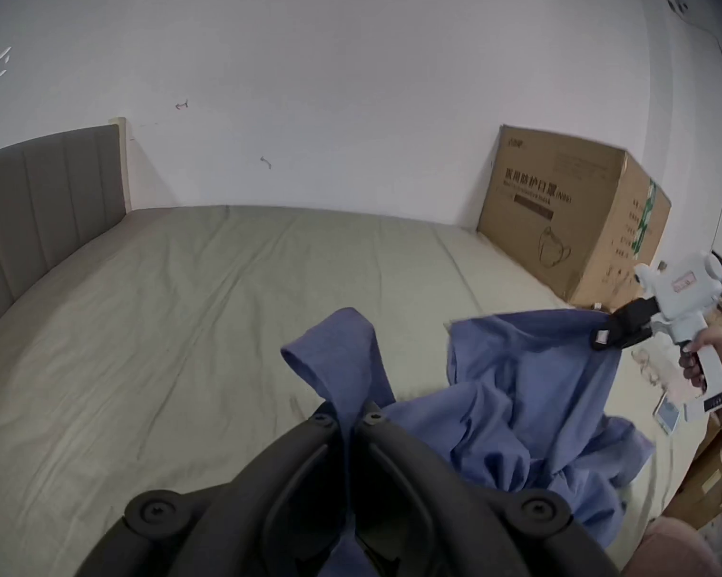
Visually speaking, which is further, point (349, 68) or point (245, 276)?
point (349, 68)

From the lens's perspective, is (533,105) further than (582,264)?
Yes

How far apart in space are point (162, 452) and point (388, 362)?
312 millimetres

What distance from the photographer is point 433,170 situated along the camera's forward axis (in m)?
1.00

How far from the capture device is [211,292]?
0.44 meters

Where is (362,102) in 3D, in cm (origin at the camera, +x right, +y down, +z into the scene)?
(1.2, -66.6, 82.5)

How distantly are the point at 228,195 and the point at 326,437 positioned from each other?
3.403ft

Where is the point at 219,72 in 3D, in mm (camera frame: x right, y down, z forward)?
(-480, -758, 653)

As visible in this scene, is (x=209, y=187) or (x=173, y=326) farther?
(x=209, y=187)

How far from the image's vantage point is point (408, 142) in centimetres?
93.3

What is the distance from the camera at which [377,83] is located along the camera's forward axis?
0.79 m

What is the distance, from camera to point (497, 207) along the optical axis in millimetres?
1029

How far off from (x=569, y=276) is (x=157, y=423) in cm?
100.2

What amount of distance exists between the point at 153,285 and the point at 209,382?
283 millimetres

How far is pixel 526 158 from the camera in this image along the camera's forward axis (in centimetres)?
83.7

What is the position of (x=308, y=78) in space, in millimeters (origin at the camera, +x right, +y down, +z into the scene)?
(-170, -729, 743)

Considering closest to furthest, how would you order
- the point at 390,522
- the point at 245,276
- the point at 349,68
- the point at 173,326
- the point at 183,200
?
the point at 390,522
the point at 173,326
the point at 245,276
the point at 349,68
the point at 183,200

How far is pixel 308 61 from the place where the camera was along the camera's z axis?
70.7 cm

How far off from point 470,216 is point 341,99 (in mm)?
736

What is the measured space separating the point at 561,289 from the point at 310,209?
913 mm

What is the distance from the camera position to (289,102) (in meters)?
0.78

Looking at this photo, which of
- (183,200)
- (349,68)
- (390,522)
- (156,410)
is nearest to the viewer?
(390,522)

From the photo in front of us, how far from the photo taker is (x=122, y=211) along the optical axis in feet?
2.41
